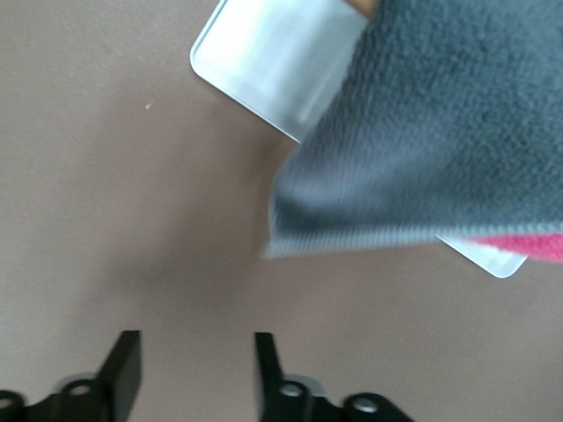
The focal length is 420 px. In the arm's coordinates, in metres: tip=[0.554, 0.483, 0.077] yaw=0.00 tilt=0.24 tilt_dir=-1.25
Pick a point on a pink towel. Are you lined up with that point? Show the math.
Pink towel: pixel (537, 246)
Going straight down, the gripper lands at: (194, 262)
Offset right in the image ≈ 0.113 m
Offset up in the image ≈ 0.051 m
Image right, in the arm's axes = (cos(yaw), sin(yaw)) = (cos(0.00), sin(0.00)) = (1.000, 0.000)
Image up, in the arm's axes = (-sin(yaw), cos(yaw)) = (0.000, 1.000)
Move = offset right × image right + offset up × image up = 0.113 × (1.000, 0.000) + 0.051 × (0.000, 1.000) = (0.113, 0.051) m
Target = tip + move = (0.554, 0.483) + (0.113, 0.051) = (0.667, 0.534) m
Distance to move = √(0.113² + 0.051²) = 0.124 m
Lined up (within 0.02 m)? 0.124 ≥ 0.02, so no
